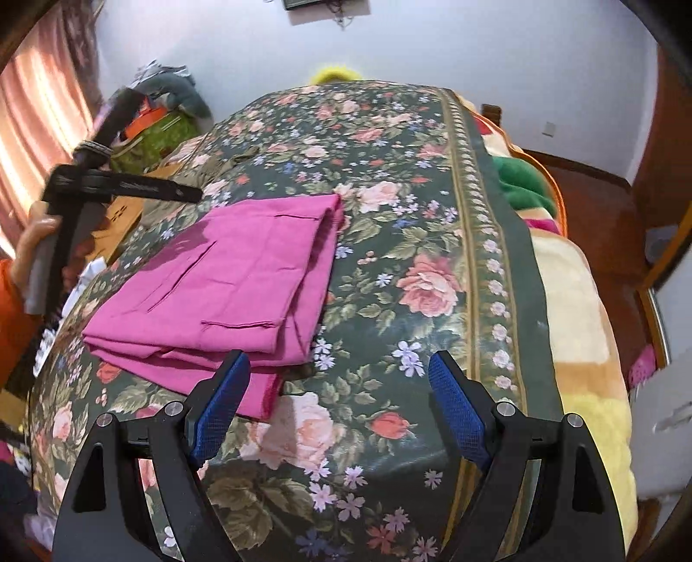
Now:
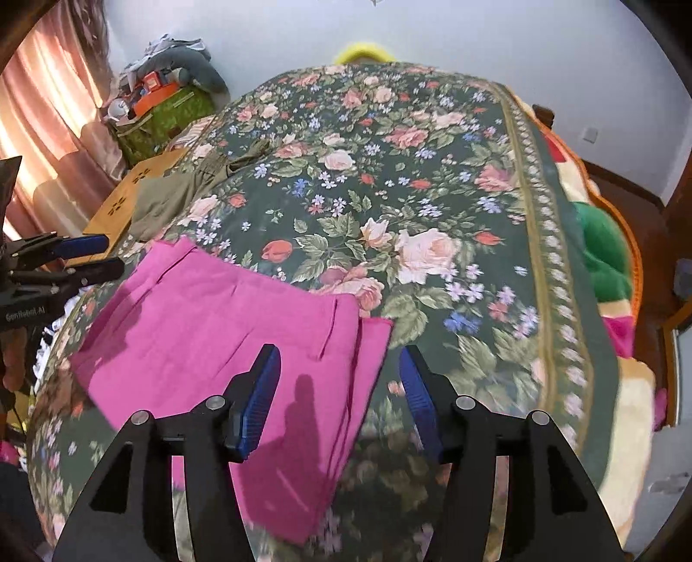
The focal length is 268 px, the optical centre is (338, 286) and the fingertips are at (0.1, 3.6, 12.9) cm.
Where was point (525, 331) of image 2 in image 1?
[449, 220]
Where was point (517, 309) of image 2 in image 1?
[442, 210]
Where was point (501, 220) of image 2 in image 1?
[432, 170]
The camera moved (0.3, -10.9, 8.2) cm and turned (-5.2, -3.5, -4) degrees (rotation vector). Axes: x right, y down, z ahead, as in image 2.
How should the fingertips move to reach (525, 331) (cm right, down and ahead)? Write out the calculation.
In image 1: (449, 220)
Lens distortion: too large to triangulate
Depth ≈ 14.5 cm
Right of the camera ≈ 12.5 cm
Down from the camera ≈ 3.0 cm
Offset = (right, down, depth) - fingertips = (12.5, 3.0, 14.5) - (0.1, 3.6, 12.9) = (12.4, -0.6, 1.6) cm
Between the fingers? no
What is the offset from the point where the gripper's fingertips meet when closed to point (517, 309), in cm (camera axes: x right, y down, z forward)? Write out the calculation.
In image 1: (442, 210)
Lens distortion: too large to triangulate
Depth ≈ 15.6 cm
Right of the camera ≈ 12.5 cm
Down from the camera ≈ 1.6 cm
Offset = (right, down, depth) - fingertips = (12.5, 1.6, 15.6) - (0.1, 3.6, 12.9) = (12.4, -2.0, 2.7) cm
Between the fingers? no
